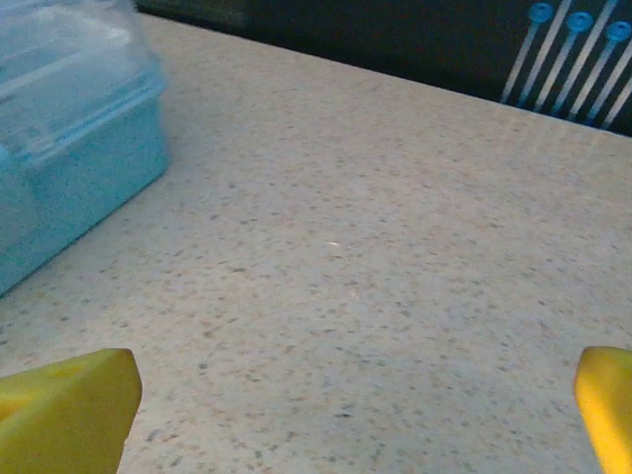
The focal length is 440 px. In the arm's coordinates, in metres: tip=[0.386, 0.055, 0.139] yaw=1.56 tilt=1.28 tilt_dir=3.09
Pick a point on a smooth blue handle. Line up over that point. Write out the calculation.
Smooth blue handle: at (12, 203)
Where the gripper would land: below the image
Offset right in the image ≈ -0.148 m
Offset up in the image ≈ 0.102 m
Image right, in the arm's axes = (cos(yaw), sin(yaw)) = (cos(1.56), sin(1.56)) = (0.011, 1.000)
Image up, in the arm's axes = (-sin(yaw), cos(yaw)) = (-1.000, 0.011)
Move = offset right × image right + offset up × image up = -0.148 × (0.011, 1.000) + 0.102 × (-1.000, 0.011) = (-0.104, -0.147) m
New position = tip + move = (0.386, 0.055) + (-0.104, -0.147) = (0.282, -0.092) m
Length of the move = √((-0.104)² + (-0.147)²) = 0.180 m
Lined up before the move (within 0.02 m)? 0.180 ≥ 0.02, so no
